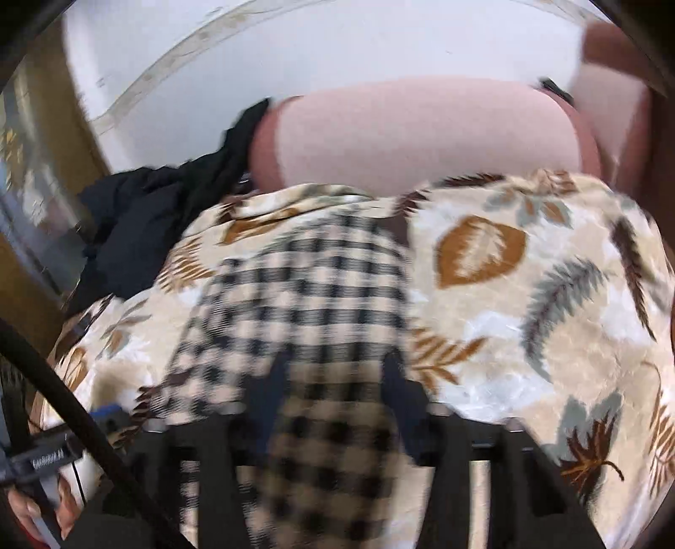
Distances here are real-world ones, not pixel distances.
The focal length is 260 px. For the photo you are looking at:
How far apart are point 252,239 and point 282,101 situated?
41.9 centimetres

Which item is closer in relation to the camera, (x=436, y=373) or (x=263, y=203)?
(x=436, y=373)

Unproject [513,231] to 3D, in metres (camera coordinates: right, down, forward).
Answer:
(0.254, -0.082, 0.293)

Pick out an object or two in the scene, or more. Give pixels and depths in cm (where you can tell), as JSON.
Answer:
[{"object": "wooden cabinet", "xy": [29, 211]}, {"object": "blanket", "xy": [549, 320], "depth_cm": 20.1}, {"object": "plaid garment", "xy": [303, 286]}]

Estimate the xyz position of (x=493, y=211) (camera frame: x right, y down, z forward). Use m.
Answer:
(0.253, -0.124, 0.339)

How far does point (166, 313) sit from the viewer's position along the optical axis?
1.167 ft

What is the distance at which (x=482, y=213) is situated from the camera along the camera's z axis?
1.119 ft

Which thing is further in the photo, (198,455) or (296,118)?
(296,118)

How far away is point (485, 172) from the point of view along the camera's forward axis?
0.40 metres

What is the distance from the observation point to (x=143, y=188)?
0.46 metres

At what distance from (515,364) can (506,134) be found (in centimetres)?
43.7

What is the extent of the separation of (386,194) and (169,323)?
45.8cm

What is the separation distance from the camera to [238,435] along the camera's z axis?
7.0 cm

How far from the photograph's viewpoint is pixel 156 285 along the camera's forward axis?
1.356ft

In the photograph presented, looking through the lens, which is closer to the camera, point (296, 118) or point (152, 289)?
point (152, 289)

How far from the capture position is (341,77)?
557 millimetres

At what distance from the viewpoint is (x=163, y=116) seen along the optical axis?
70.3 centimetres

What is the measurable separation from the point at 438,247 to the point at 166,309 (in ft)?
1.39
